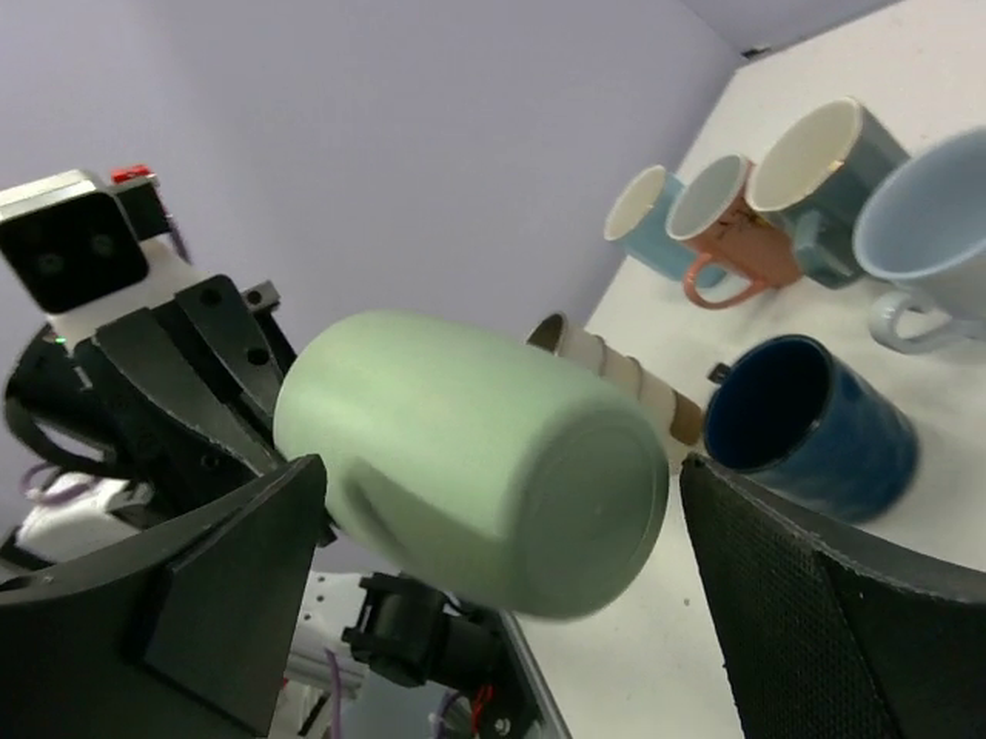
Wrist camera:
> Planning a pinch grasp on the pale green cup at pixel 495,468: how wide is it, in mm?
62
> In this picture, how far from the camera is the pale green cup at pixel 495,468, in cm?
12.2
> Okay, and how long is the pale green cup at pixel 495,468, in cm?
11.2
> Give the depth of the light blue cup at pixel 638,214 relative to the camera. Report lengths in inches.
22.1
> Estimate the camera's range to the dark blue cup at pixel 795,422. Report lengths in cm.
37.6
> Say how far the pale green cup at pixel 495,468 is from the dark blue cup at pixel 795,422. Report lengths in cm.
31.3
